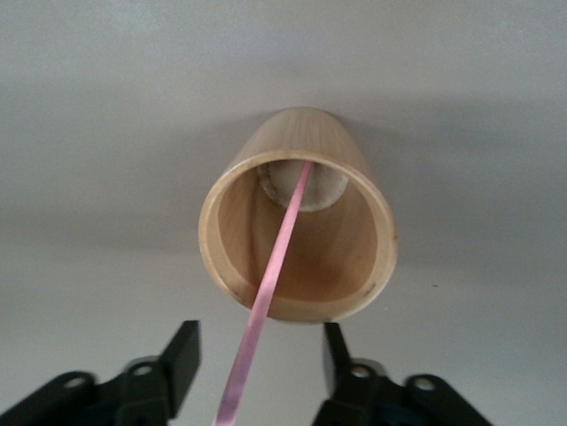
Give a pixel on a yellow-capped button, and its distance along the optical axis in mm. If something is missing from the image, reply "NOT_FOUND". NOT_FOUND
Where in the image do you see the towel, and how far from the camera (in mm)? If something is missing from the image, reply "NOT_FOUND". NOT_FOUND
Find a pink chopstick. Give the pixel, then the depth in mm. If something is missing from the image, reply "NOT_FOUND". (x=265, y=302), 151 millimetres
